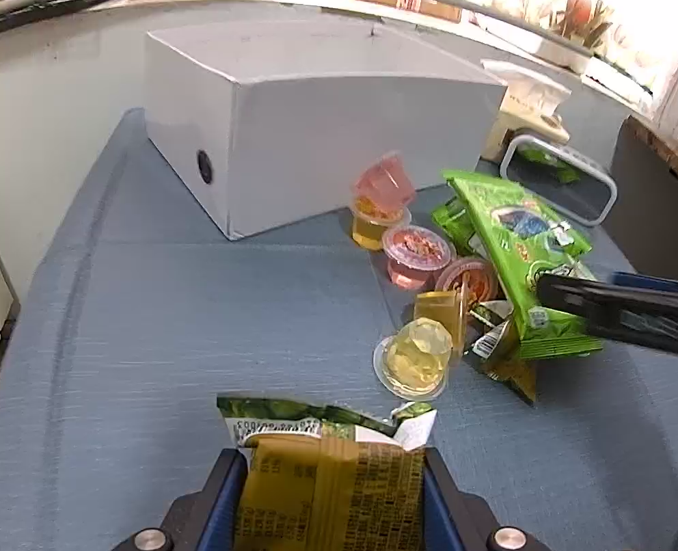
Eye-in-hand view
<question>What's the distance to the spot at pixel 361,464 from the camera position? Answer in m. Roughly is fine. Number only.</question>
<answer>0.10</answer>
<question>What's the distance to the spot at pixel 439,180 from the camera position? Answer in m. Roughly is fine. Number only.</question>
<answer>0.41</answer>
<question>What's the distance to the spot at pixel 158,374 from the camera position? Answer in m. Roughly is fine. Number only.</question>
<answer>0.21</answer>
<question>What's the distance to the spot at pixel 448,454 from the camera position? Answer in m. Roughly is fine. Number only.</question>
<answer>0.21</answer>
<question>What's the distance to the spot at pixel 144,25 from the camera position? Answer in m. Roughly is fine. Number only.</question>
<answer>0.48</answer>
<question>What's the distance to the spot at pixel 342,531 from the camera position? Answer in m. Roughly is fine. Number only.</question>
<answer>0.09</answer>
